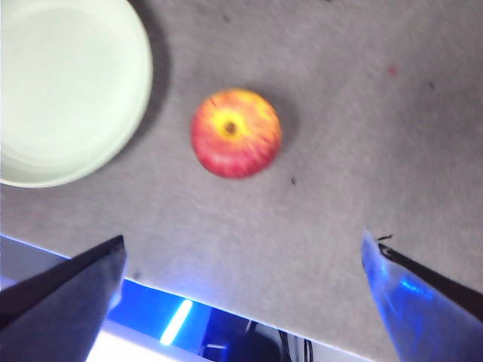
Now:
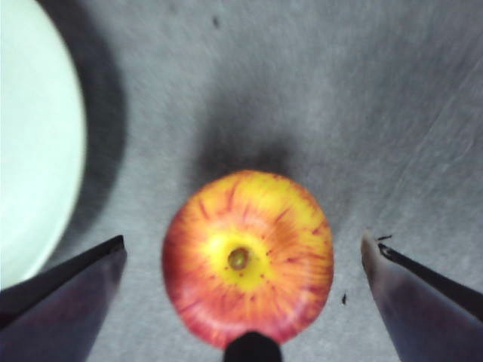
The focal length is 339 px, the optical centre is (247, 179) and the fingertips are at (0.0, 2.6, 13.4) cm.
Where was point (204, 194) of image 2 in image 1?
[213, 96]
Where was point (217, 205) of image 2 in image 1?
[220, 101]
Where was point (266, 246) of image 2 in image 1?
[243, 120]
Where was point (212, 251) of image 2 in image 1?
[216, 122]
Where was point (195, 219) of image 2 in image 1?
[209, 107]
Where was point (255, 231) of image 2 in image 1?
[238, 113]
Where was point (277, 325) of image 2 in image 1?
[247, 157]
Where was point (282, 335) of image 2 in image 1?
[251, 164]
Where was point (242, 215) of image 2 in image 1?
[232, 105]
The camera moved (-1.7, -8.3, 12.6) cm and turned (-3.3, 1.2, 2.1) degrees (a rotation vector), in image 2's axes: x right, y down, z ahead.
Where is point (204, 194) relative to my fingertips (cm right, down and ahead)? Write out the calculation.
Match in image 1: (213, 96)
Lens distortion: small
Corrected for the turn = (213, 96) rotated by (3.3, -1.2, -2.1) degrees = (202, 76)
Shift in y = 76 - 194 = -118 px
Pixels from centre = 76 - 179 = -103 px
Depth = (focal length × move down - pixels from centre × move ahead) / shift = (339 × (-8.3) - (-103) × 12.6) / (-118) = (-2813.7 - (-1297.8)) / (-118) = -1515.9 / (-118) = 12.8 cm
Right of the camera = (x - centre x) × depth / focal length = (204 - 247) × 12.8 / 339 = -1.6 cm
Down from the camera = (y - centre y) × depth / focal length = (194 - 179) × 12.8 / 339 = 0.6 cm
Offset = (right, down, depth) - fingertips = (-1.6, 0.6, 12.8) - (0.0, 2.6, 13.4) = (-1.6, -2.0, -0.6) cm
Between the fingers? no
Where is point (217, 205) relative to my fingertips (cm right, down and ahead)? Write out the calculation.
Match in image 1: (220, 101)
Lens distortion: small
Corrected for the turn = (220, 101) rotated by (3.3, -1.2, -2.1) degrees = (209, 81)
Shift in y = 81 - 205 = -124 px
Pixels from centre = 81 - 179 = -98 px
Depth = (focal length × move down - pixels from centre × move ahead) / shift = (339 × (-8.3) - (-98) × 12.6) / (-124) = (-2813.7 - (-1234.8)) / (-124) = -1578.9 / (-124) = 12.7 cm
Right of the camera = (x - centre x) × depth / focal length = (217 - 247) × 12.7 / 339 = -1.1 cm
Down from the camera = (y - centre y) × depth / focal length = (205 - 179) × 12.7 / 339 = 1.0 cm
Offset = (right, down, depth) - fingertips = (-1.1, 1.0, 12.7) - (0.0, 2.6, 13.4) = (-1.1, -1.6, -0.7) cm
Between the fingers? maybe
